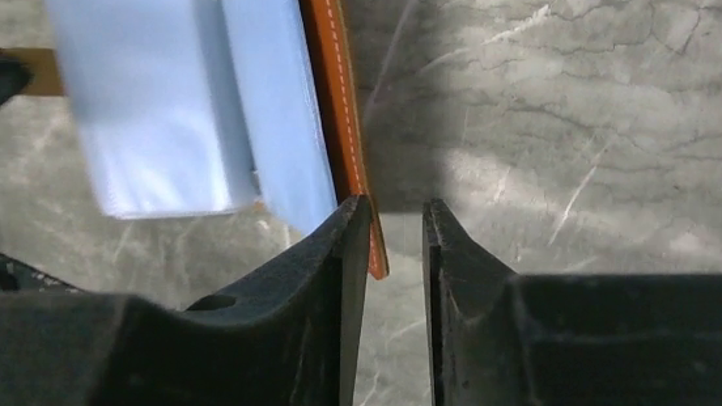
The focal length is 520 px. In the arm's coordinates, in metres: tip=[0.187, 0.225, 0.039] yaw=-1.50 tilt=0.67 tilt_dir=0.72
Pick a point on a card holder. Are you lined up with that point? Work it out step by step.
Card holder: at (141, 42)
Where the gripper would land if lowered straight down: (447, 162)
Offset right in the picture ~ -0.109 m
Offset up in the picture ~ 0.037 m
Picture right, in the arm's axes = (cos(yaw), sin(yaw)) = (cos(-1.50), sin(-1.50)) = (0.071, -0.997)
Picture up, in the arm's axes = (-sin(yaw), cos(yaw)) = (0.997, 0.071)
Move = offset right * picture right + offset up * picture up = -0.109 * (0.071, -0.997) + 0.037 * (0.997, 0.071) = (0.029, 0.111) m
Goal = tip + move = (0.187, 0.225) + (0.029, 0.111) = (0.216, 0.336) m
Distance to move = sqrt(0.029**2 + 0.111**2) = 0.115 m
Lined up (within 0.02 m)? 0.115 >= 0.02, so no
